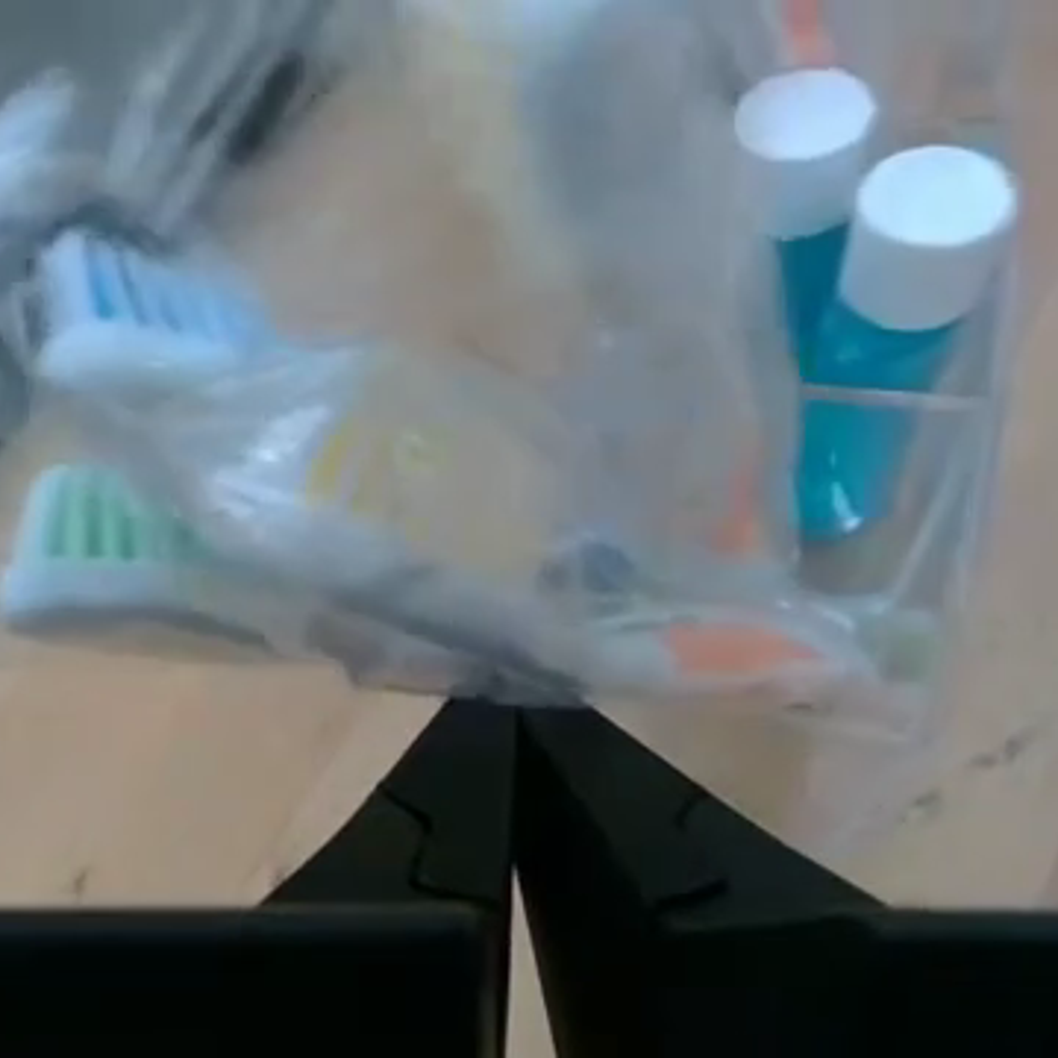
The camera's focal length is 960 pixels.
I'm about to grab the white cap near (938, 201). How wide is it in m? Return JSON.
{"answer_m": 0.023}
